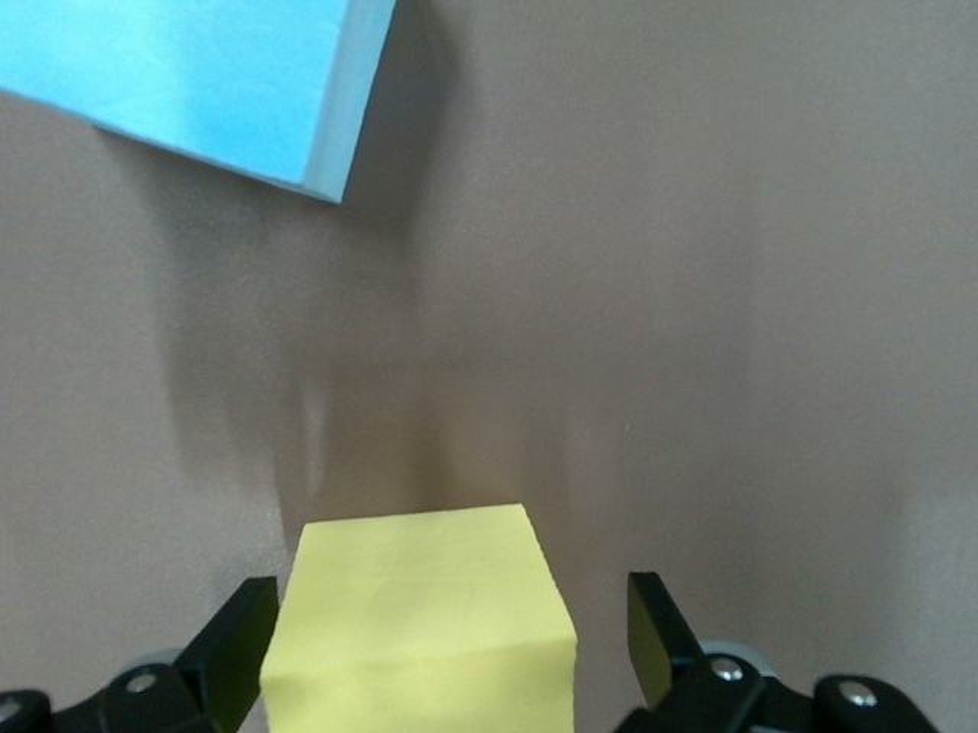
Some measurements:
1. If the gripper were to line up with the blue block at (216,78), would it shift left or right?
Left
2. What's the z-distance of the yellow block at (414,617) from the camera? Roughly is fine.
About 120 mm
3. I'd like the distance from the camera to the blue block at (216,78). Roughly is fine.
About 86 mm
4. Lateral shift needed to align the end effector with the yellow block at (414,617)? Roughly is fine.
Left by 5 mm
